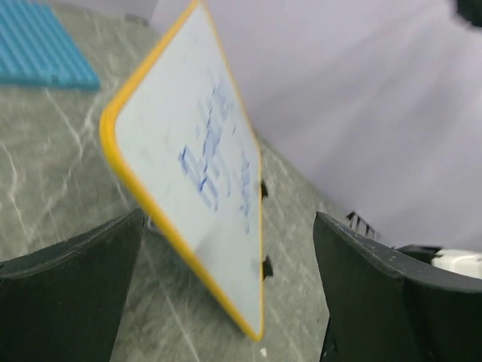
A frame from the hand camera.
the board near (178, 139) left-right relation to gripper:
left
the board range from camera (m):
0.227
